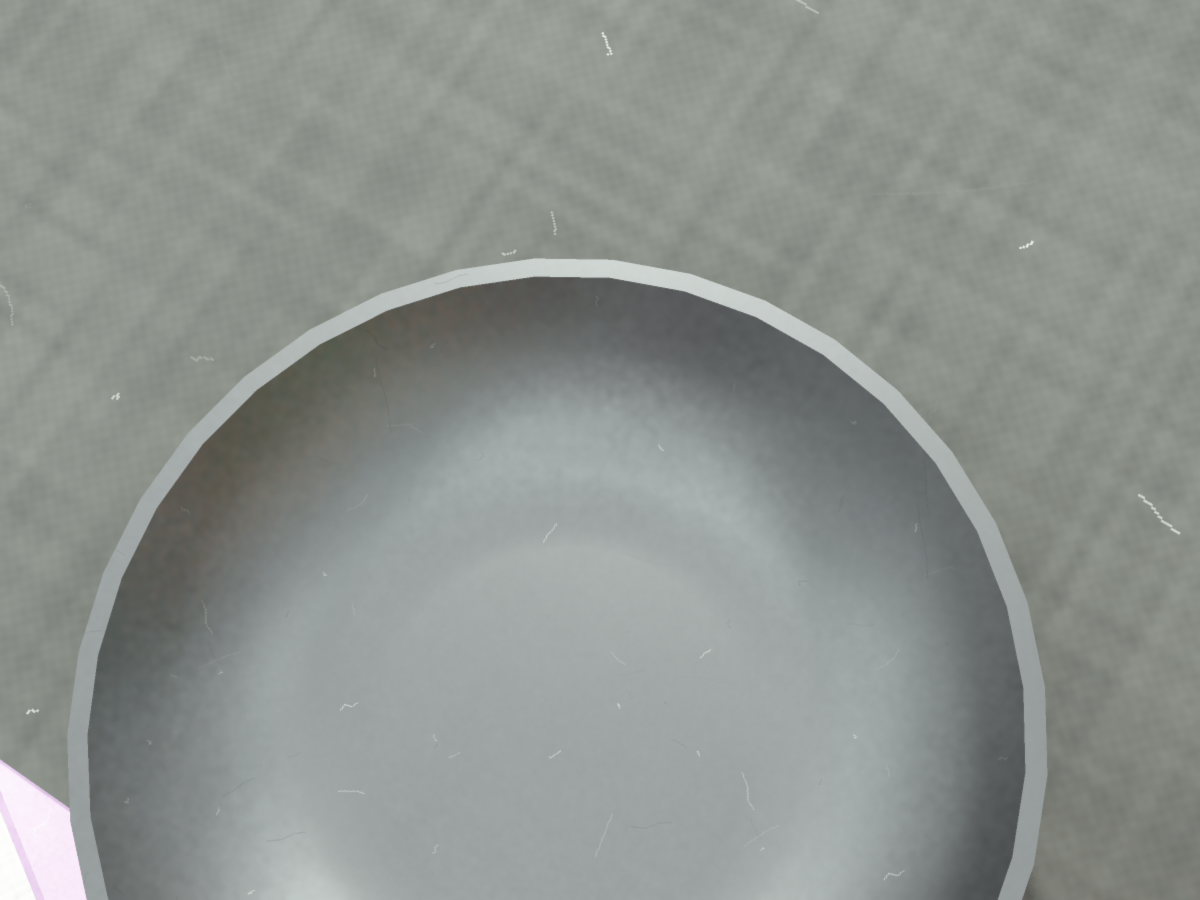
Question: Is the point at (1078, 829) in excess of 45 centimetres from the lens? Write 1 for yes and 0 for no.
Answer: 0

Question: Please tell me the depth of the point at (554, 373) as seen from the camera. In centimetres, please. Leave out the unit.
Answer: 27.0

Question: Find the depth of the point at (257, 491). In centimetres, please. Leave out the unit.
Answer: 26.4

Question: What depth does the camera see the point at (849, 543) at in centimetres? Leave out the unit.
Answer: 26.1

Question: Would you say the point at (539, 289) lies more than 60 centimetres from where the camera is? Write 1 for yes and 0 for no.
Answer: 0

